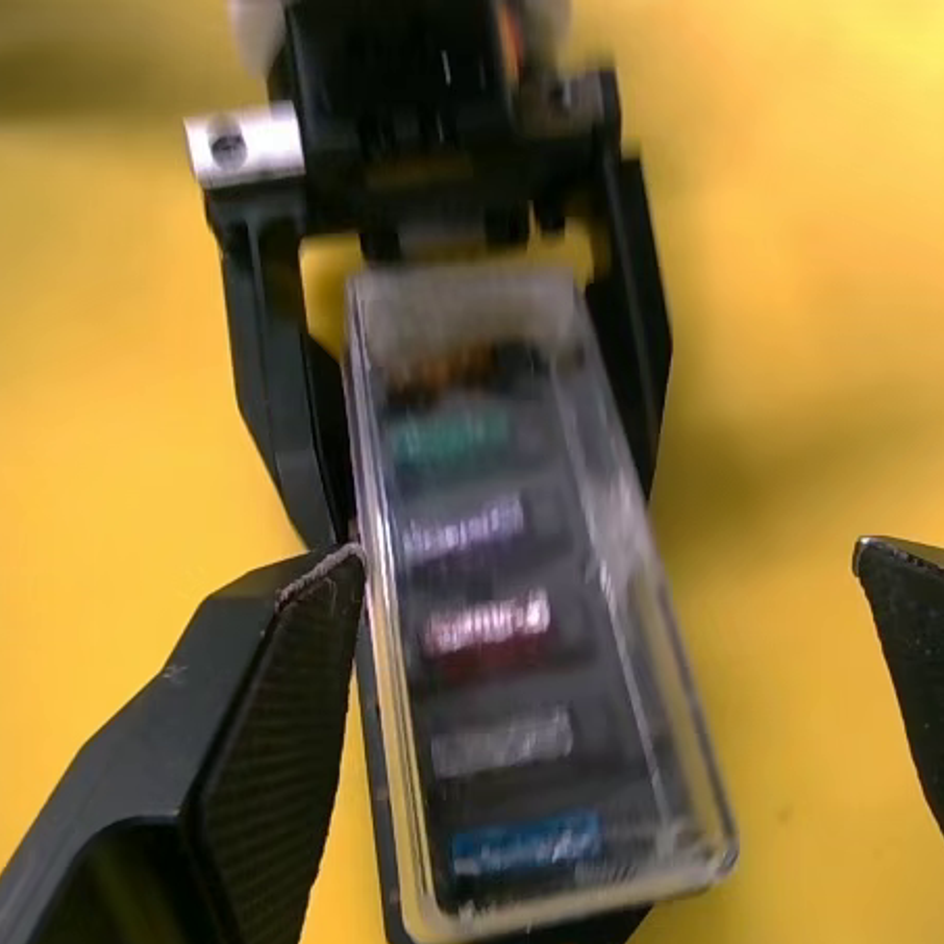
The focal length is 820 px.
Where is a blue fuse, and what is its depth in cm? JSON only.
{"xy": [569, 838], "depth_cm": 10.8}
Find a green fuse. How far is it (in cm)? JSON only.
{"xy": [430, 442], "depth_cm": 13.8}
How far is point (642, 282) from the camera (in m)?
0.148
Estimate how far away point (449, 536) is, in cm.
13.0
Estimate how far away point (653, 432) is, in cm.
14.6
